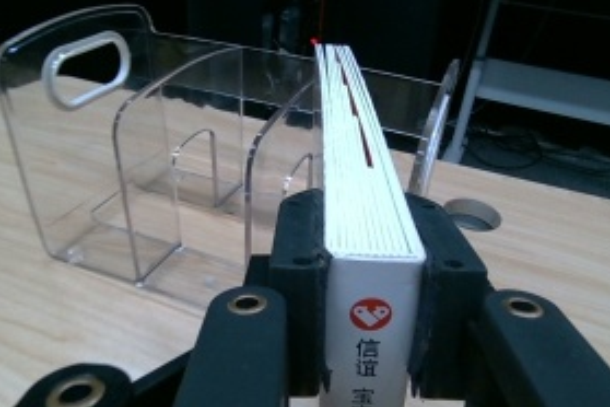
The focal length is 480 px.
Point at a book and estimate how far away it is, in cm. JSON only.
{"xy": [372, 243], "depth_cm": 8.0}
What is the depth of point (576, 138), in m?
1.85
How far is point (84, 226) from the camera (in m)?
0.36
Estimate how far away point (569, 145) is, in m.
1.88
